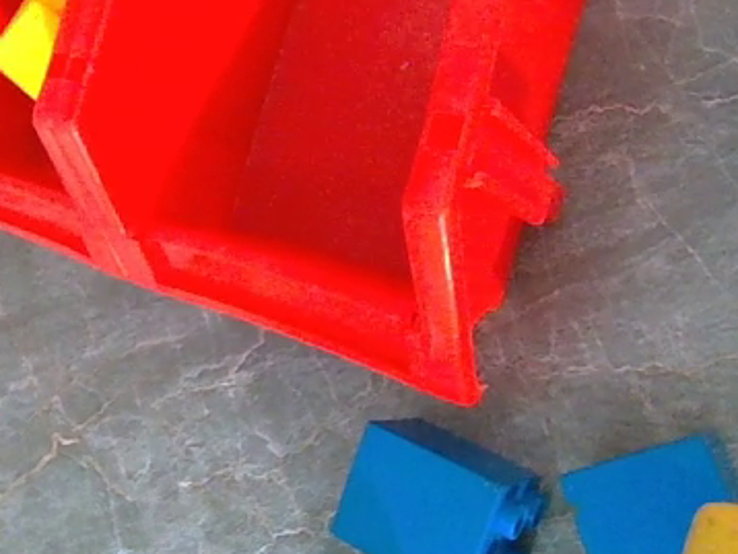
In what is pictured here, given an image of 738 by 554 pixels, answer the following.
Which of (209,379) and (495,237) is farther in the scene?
(209,379)

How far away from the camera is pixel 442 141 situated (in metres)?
0.161

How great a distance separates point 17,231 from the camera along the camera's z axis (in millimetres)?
289

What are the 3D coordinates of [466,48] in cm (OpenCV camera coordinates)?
(1.9, -4.5, 16.1)

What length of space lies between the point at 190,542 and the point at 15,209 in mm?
135

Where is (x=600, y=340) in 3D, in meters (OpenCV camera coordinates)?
(0.060, 0.016, 0.220)

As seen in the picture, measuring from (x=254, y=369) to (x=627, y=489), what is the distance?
0.128 m

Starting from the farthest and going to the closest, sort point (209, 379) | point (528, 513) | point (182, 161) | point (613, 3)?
point (209, 379) → point (182, 161) → point (613, 3) → point (528, 513)

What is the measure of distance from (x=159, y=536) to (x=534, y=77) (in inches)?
7.70

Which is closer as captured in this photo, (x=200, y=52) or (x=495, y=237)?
(x=495, y=237)

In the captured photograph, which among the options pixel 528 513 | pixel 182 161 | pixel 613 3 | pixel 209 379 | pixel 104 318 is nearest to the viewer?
pixel 528 513

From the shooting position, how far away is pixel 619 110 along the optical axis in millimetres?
225

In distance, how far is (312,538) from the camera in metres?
0.252

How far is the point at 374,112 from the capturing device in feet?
0.844

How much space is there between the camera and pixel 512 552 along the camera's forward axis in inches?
8.43

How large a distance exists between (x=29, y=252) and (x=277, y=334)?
13.3cm

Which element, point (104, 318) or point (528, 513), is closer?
point (528, 513)

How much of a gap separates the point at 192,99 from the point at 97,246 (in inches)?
2.22

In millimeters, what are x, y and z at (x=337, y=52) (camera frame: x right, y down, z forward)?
(-11, -75, 266)

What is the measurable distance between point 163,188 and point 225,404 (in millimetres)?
78

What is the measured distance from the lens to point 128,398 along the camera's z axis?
29.4cm

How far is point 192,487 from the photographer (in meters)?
0.275

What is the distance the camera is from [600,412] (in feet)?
0.716
